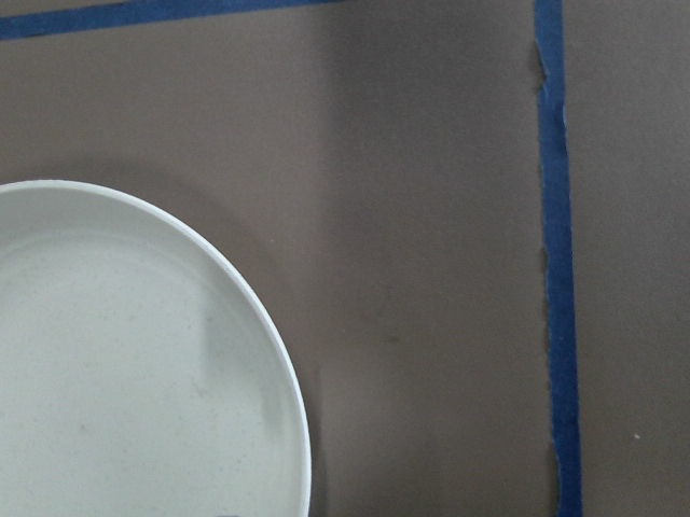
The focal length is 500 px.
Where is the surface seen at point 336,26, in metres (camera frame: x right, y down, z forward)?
(-0.004, -0.091, 0.196)

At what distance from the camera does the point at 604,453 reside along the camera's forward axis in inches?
7.29

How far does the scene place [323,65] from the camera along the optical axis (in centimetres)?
19.7

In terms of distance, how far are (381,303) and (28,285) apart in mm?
148

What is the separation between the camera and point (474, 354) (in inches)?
7.51

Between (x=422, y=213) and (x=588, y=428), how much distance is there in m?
0.10

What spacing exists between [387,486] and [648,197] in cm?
14.7

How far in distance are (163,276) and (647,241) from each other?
0.18 m

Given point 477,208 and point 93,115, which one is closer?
point 477,208

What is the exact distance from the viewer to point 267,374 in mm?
190

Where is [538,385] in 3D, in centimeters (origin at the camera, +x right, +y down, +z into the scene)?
(7.2, 4.8, 18.8)

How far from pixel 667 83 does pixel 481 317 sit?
0.11m

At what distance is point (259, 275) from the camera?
0.20 m

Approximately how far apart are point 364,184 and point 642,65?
0.11m

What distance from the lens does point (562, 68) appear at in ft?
0.60

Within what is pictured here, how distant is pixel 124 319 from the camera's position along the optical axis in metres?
0.20

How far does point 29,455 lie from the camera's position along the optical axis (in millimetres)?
212

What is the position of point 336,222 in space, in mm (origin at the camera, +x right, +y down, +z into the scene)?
(-4, -14, 197)

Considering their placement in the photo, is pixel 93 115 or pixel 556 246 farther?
pixel 93 115

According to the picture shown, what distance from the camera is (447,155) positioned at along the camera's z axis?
0.626ft
